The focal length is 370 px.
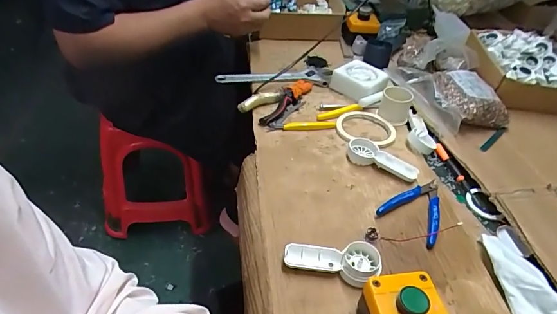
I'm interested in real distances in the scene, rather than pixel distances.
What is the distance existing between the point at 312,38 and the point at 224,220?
0.691 m

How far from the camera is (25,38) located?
0.931 meters

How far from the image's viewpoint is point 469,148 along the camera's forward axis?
62.0 cm

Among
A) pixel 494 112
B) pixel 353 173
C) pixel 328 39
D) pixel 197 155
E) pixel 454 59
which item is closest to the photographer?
pixel 353 173

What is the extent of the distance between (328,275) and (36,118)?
1.025 meters

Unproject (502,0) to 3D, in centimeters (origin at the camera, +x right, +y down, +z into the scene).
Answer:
(61.9, -43.3, 102.0)

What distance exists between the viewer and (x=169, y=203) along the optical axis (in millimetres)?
1153

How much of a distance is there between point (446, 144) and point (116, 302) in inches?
20.83

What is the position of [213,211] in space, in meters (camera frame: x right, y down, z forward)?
(-0.241, 0.202, 1.375)

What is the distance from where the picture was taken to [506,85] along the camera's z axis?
0.688 metres

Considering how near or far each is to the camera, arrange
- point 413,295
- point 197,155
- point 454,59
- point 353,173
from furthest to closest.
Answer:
point 197,155 → point 454,59 → point 353,173 → point 413,295

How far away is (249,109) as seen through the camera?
655 millimetres

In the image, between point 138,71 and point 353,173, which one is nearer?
point 353,173

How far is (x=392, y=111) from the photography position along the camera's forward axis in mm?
670

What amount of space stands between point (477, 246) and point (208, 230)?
91.1cm

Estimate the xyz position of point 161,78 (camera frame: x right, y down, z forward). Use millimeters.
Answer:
(-275, -183, 865)

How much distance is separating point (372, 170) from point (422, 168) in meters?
0.086

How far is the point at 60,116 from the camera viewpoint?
1026mm

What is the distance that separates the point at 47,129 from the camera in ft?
3.545

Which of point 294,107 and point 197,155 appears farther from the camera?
point 197,155

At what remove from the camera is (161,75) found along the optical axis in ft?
2.814

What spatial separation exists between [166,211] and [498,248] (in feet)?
3.080
